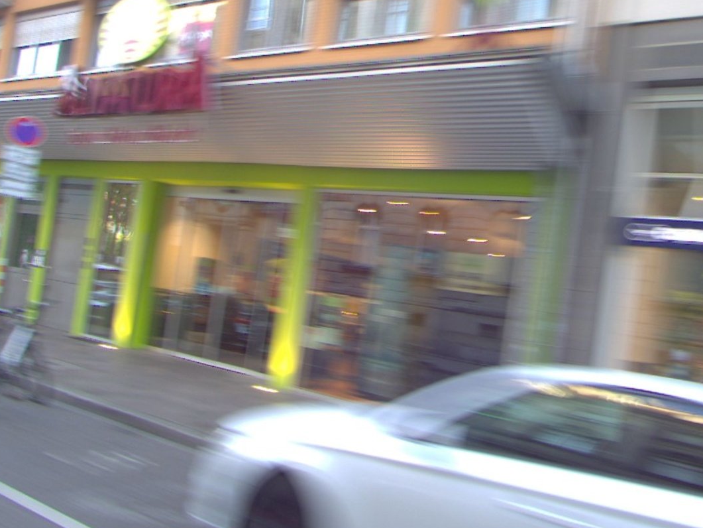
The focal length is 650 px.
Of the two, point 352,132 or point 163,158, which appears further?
point 163,158

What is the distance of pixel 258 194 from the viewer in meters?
11.0

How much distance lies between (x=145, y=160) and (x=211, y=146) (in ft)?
7.15

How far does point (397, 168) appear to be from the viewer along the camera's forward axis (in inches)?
343

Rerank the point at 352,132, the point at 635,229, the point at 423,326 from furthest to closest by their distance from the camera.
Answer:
the point at 423,326 → the point at 352,132 → the point at 635,229

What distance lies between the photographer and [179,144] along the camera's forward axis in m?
10.7

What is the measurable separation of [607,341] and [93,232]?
32.3 feet

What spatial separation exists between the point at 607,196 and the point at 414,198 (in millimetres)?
2592

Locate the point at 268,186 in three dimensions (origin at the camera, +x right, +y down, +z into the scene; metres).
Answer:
(-1.27, -1.16, 10.43)

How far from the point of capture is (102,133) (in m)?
10.8

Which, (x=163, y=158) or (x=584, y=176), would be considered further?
(x=163, y=158)

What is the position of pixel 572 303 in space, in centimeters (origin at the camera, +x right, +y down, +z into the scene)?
(252, 43, 722)

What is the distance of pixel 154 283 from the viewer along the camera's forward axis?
12293mm

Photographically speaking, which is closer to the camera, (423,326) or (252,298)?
(423,326)

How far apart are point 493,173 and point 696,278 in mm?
4929

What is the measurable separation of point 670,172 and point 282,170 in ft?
18.2

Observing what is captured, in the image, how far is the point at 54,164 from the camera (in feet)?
46.2

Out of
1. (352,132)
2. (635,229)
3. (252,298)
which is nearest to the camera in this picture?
(635,229)

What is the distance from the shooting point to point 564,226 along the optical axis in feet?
23.9

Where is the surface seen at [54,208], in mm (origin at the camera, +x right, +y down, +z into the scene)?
(-5931, -1052, 13919)

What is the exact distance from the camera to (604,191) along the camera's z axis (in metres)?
7.20

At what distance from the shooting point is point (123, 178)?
41.5 feet

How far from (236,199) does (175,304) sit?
9.66 feet
